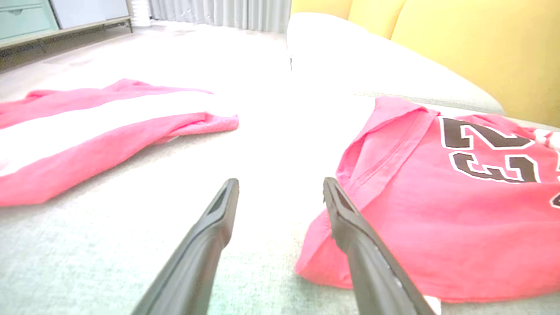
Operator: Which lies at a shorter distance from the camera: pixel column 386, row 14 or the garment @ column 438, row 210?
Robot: the garment @ column 438, row 210
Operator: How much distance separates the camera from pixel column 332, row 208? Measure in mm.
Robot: 89 millimeters
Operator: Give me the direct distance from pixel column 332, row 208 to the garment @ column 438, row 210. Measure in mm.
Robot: 122 millimeters
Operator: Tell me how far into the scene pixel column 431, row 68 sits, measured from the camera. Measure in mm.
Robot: 684 millimeters
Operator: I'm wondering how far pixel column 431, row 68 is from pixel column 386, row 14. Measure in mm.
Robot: 1055 millimeters
